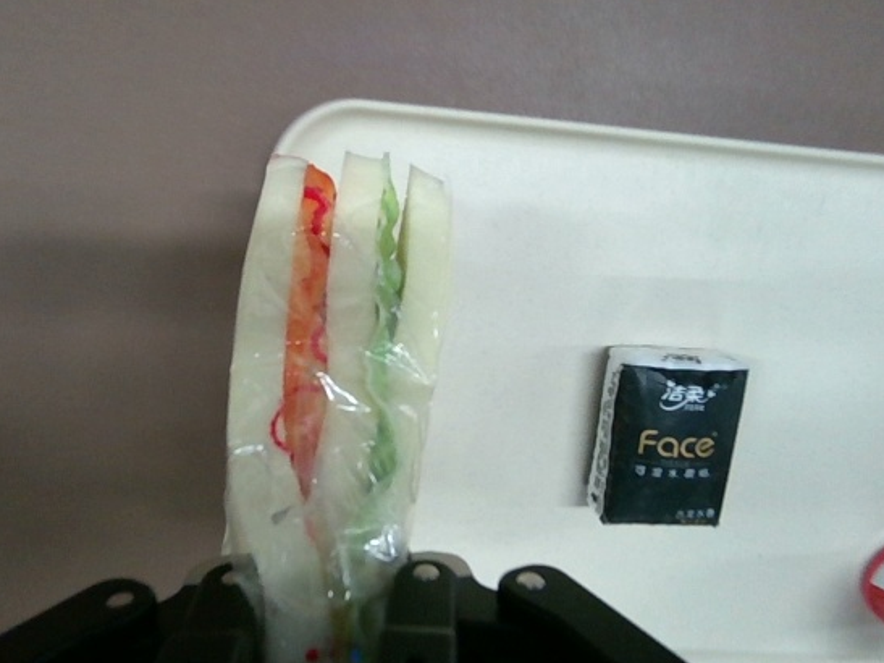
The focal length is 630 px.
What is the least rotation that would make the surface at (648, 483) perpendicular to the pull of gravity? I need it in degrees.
8°.
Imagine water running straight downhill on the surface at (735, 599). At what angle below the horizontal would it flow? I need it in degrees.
3°.
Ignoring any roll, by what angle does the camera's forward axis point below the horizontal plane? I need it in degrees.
75°.
